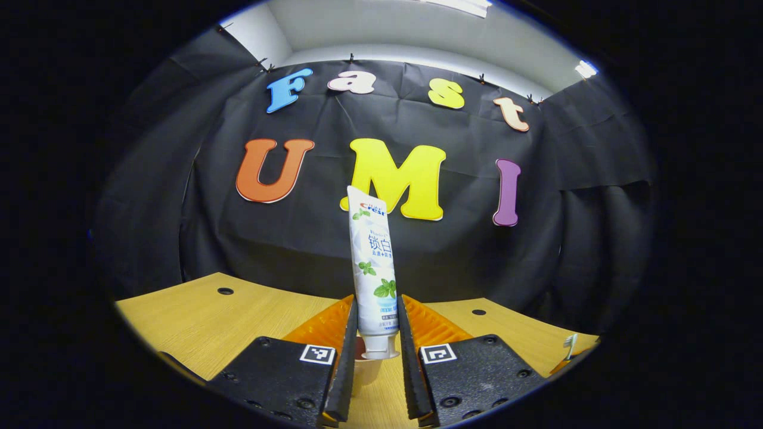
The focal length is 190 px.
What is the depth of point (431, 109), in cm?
66.9
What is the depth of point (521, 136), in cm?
68.9
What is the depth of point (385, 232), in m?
0.16
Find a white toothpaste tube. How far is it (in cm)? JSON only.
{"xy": [374, 283], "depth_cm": 13.0}
